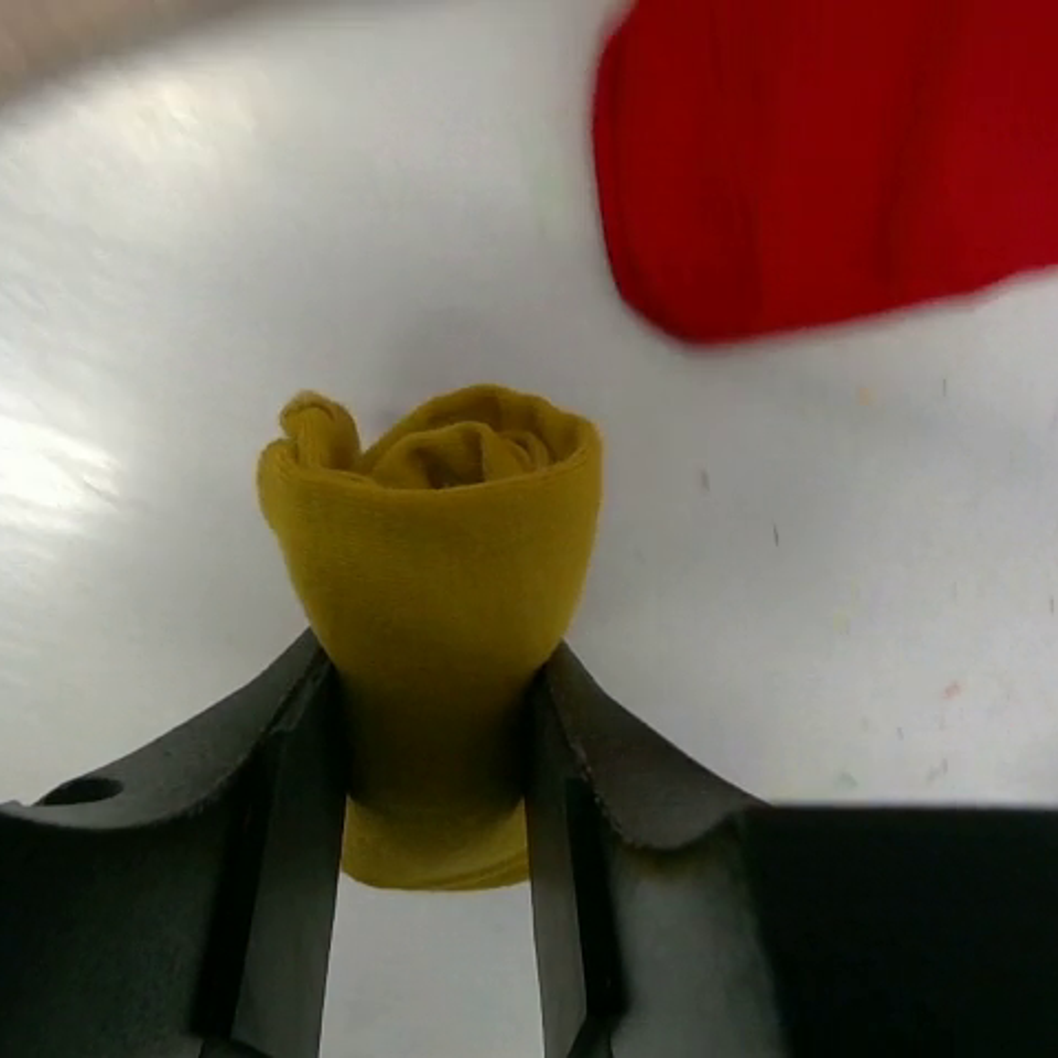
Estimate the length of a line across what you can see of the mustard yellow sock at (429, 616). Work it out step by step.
Real size ≈ 8.1 cm
Opposite edges: (429, 402), (429, 887)
Apparent size = 887 - 402 = 485 px
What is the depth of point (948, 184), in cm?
17.6
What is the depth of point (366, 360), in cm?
17.5
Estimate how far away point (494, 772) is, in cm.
13.2
